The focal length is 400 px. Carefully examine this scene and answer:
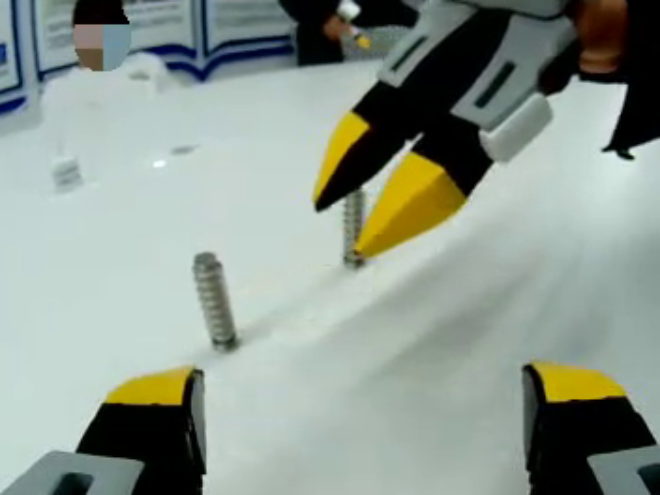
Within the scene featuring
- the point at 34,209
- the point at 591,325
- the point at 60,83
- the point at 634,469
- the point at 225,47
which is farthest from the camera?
the point at 225,47

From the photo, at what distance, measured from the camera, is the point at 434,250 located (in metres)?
0.292

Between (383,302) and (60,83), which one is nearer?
(383,302)

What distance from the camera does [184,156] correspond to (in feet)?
1.603

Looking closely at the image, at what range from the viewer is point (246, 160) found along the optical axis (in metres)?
0.467

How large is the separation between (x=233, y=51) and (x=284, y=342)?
7.929 ft

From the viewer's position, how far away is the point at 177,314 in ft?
0.783

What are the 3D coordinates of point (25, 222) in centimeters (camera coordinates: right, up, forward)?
(-33.3, 1.2, 34.0)

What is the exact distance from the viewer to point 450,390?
0.604 ft

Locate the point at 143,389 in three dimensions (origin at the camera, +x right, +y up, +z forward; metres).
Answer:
(-0.049, -0.039, 0.093)

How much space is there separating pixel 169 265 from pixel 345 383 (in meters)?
0.165

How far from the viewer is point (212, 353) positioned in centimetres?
21.1

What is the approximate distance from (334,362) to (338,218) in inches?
6.29

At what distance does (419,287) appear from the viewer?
0.840ft

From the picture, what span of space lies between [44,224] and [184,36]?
2068 mm

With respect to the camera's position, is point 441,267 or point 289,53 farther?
point 289,53

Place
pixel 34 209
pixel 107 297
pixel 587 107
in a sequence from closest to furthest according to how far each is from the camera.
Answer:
1. pixel 107 297
2. pixel 34 209
3. pixel 587 107

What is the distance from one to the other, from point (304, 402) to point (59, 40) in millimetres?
2158

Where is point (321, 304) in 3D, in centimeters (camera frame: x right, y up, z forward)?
(-0.5, -3.6, 24.6)

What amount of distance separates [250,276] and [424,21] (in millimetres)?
197

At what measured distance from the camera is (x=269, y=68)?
7.936ft

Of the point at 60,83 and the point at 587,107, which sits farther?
the point at 60,83

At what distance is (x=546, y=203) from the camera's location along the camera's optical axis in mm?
348
